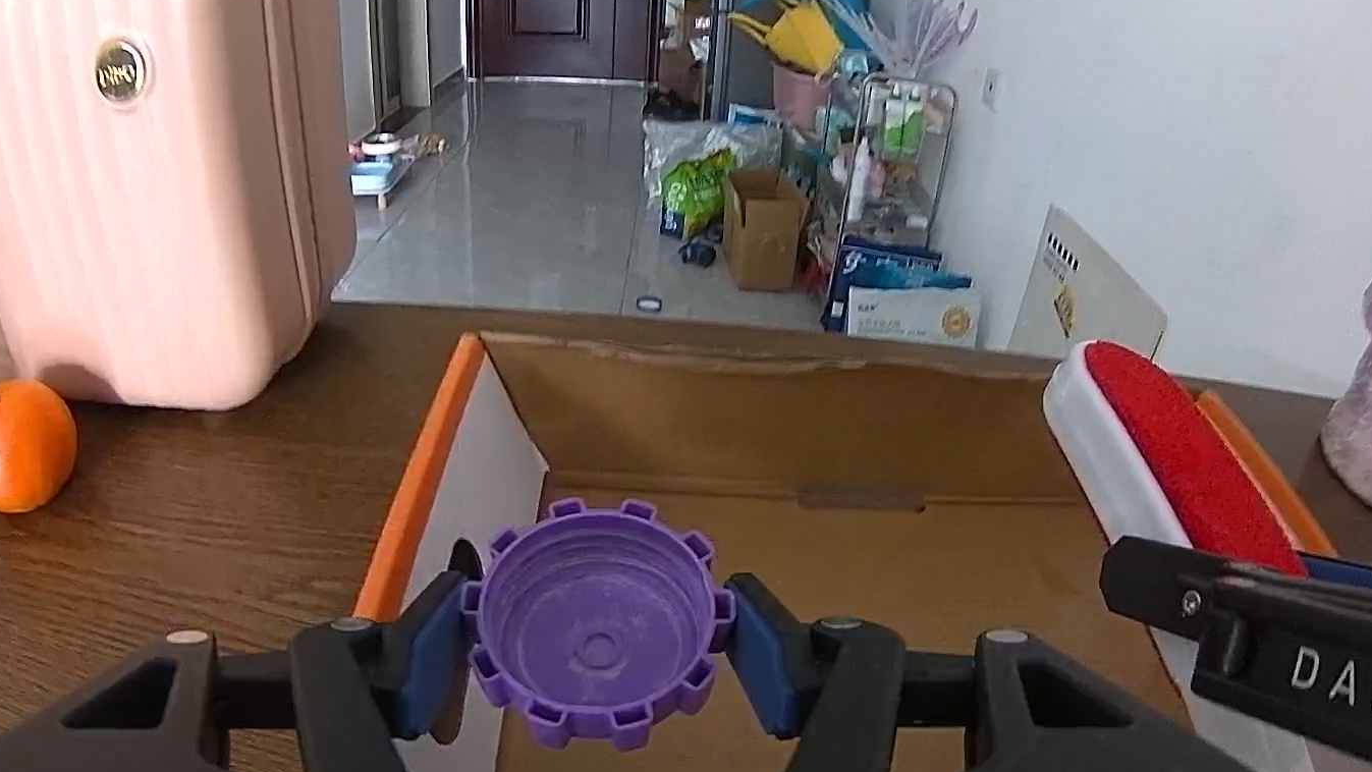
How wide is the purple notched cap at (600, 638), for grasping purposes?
4.6 centimeters
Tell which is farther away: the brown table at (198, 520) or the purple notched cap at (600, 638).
The brown table
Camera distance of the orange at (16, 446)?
26.0 centimeters
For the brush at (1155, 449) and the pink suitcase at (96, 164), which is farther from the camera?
The pink suitcase
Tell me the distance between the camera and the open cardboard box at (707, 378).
28.2 centimeters
